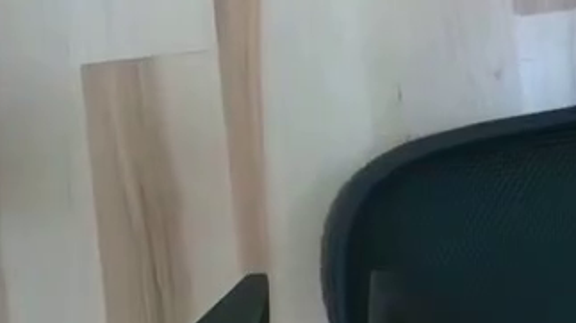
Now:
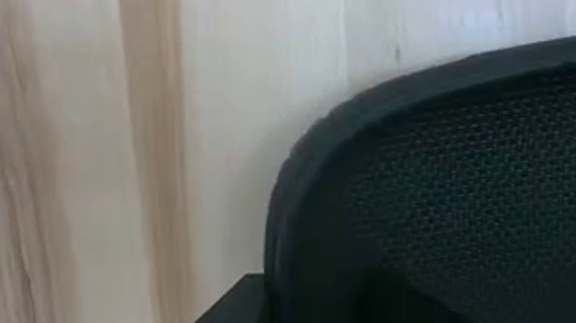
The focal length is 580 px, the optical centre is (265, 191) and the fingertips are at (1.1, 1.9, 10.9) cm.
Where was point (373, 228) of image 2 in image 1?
[401, 250]
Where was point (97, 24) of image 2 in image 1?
[209, 127]
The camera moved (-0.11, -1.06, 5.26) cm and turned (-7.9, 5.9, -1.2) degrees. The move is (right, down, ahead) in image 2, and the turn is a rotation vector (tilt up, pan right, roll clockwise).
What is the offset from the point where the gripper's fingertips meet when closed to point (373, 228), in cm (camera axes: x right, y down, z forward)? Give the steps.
Same point in image 1: (401, 250)
Lens distortion: small
Without the rotation = (401, 250) rotated by (7.9, -5.9, 1.2) degrees = (338, 172)
Disparity in y = 172 − 228 = -56 px
Pixels from centre = 172 − 191 = -19 px
Depth = (focal length × move down − pixels from centre × move ahead) / disparity = (580 × (-1.06) − (-19) × 5.26) / (-56) = (-614.8 − (-99.94)) / (-56) = -514.86 / (-56) = 9.2 cm
Right of the camera = (x − centre x) × depth / focal length = (373 − 265) × 9.2 / 580 = 1.7 cm
Down from the camera = (y − centre y) × depth / focal length = (228 − 191) × 9.2 / 580 = 0.6 cm
From the fingertips = (right, down, depth) − fingertips = (1.7, 0.6, 9.2) − (1.1, 1.9, 10.9) = (0.6, -1.3, -1.7) cm
Between the fingers? maybe
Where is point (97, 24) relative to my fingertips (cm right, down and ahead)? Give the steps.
Same point in image 1: (209, 127)
Lens distortion: small
Without the rotation = (209, 127) rotated by (7.9, -5.9, 1.2) degrees = (148, 41)
Disparity in x = 148 − 97 = 51 px
Pixels from centre = 148 − 265 = -117 px
Depth = (focal length × move right − pixels from centre × move ahead) / disparity = (580 × (-0.11) − (-117) × 5.26) / 51 = (-63.8 − (-615.42)) / 51 = 551.62 / 51 = 10.8 cm
Right of the camera = (x − centre x) × depth / focal length = (97 − 265) × 10.8 / 580 = -3.1 cm
Down from the camera = (y − centre y) × depth / focal length = (24 − 191) × 10.8 / 580 = -3.1 cm
From the fingertips = (right, down, depth) − fingertips = (-3.1, -3.1, 10.8) − (1.1, 1.9, 10.9) = (-4.2, -5.0, -0.1) cm
Between the fingers? no
